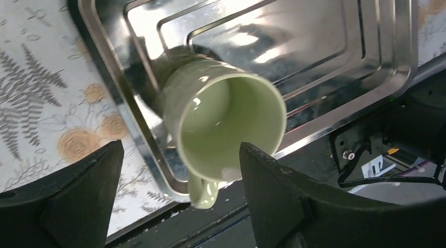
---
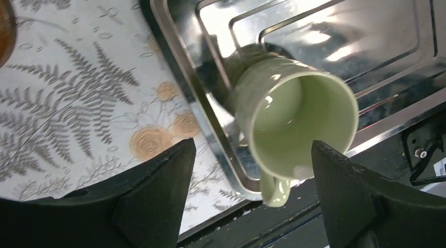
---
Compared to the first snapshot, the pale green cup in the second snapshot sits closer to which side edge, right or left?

right

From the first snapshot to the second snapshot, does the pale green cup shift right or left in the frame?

right

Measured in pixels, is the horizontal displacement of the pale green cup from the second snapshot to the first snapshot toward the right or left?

left

